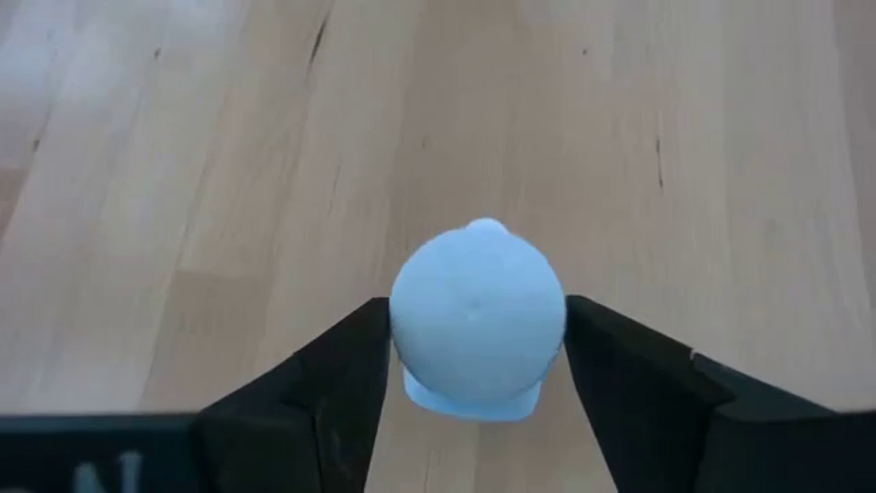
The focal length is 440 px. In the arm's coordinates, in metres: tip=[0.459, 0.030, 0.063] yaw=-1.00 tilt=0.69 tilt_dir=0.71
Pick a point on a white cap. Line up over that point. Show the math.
White cap: pixel (475, 300)
Going straight down, the gripper lands at: (479, 319)
Error right in the image ≈ 0.000 m
Error up in the image ≈ 0.001 m
Image right, in the arm's axes = (cos(yaw), sin(yaw)) = (cos(-1.00), sin(-1.00)) = (0.540, -0.841)
Image up, in the arm's axes = (-sin(yaw), cos(yaw)) = (0.841, 0.540)
Move = error right × image right + error up × image up = 0.000 × (0.540, -0.841) + 0.001 × (0.841, 0.540) = (0.001, 0.001) m
Target = tip + move = (0.459, 0.030) + (0.001, 0.001) = (0.460, 0.031) m
Distance to move = √(0.001² + 0.001²) = 0.001 m
Lined up before the move (within 0.02 m)? 0.001 < 0.02, so yes
